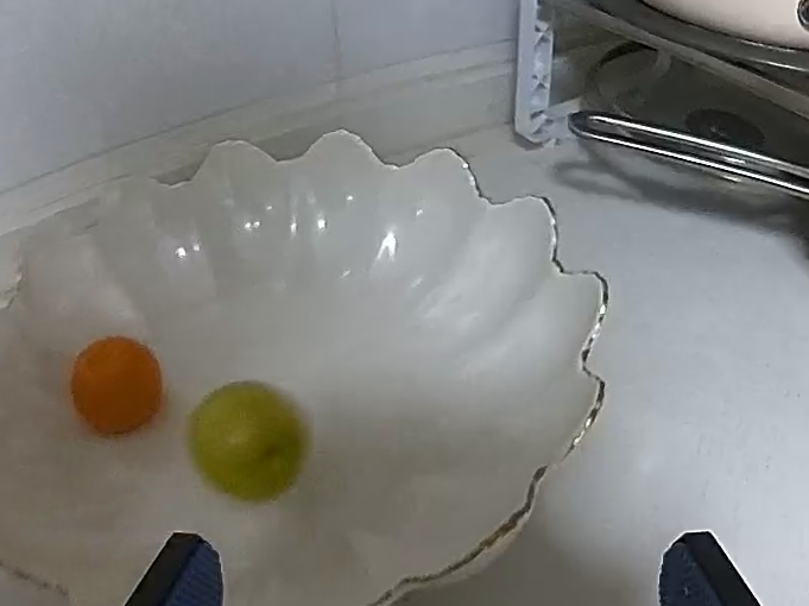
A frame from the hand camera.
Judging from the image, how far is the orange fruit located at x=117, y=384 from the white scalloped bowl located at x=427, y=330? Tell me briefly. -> Just about 15.1 cm.
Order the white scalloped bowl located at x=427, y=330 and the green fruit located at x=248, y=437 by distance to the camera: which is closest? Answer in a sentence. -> I'd say the green fruit.
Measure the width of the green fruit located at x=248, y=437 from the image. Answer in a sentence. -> It's about 4.9 cm across.
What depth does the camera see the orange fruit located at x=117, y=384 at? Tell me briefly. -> 30.4 cm from the camera.
